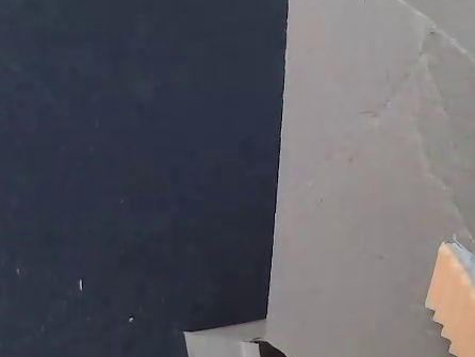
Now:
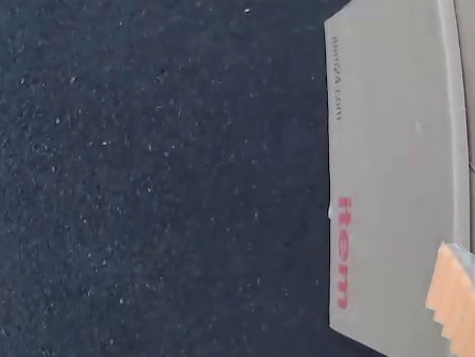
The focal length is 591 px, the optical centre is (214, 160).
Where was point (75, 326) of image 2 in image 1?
out of view
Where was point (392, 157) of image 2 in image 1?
out of view
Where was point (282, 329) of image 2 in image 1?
out of view
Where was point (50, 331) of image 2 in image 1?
out of view
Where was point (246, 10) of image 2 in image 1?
[130, 319]
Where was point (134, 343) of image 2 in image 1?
out of view
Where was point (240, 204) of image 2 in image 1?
out of view
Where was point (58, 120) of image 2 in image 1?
out of view
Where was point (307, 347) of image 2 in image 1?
out of view
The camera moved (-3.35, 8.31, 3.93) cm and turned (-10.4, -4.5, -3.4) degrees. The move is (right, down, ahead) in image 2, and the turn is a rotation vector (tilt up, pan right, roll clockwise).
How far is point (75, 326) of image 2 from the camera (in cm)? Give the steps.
In image 1: out of view, so can't triangulate
Depth by eye ≈ 20.7 cm
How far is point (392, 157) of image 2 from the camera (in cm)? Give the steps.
In image 1: out of view, so can't triangulate
Depth by eye ≈ 17.4 cm
